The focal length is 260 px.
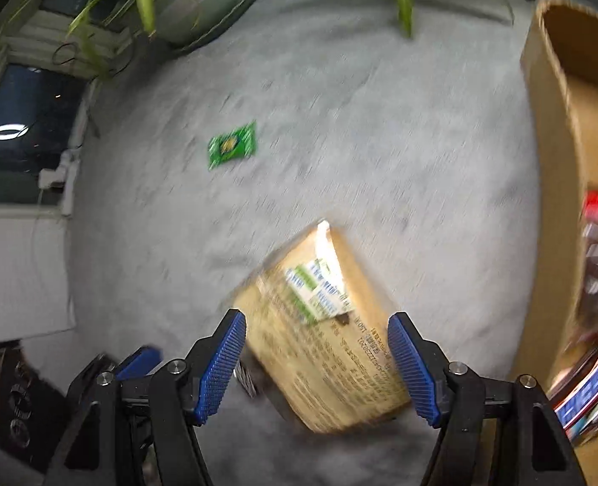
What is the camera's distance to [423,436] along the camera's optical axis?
0.118 m

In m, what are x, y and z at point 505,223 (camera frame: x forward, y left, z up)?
(0.102, -0.103, 0.010)

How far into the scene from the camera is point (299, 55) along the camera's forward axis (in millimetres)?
156

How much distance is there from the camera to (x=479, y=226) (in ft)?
0.357

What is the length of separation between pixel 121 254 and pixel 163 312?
4.65 inches

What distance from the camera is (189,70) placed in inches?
8.63

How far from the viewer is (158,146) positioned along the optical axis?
0.237 metres

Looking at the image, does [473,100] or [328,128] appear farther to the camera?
[328,128]

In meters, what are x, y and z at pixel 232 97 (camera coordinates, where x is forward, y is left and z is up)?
(0.186, 0.056, 0.119)

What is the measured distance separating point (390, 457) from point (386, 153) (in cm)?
19.8

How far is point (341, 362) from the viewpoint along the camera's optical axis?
0.117m

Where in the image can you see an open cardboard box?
[568,191]

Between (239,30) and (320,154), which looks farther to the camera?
(239,30)

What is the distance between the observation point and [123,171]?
0.284 meters

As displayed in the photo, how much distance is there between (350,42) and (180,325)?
27.1cm

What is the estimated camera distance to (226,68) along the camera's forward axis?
19.1cm

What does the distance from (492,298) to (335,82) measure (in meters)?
0.157

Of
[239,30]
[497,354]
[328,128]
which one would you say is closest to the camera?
[497,354]
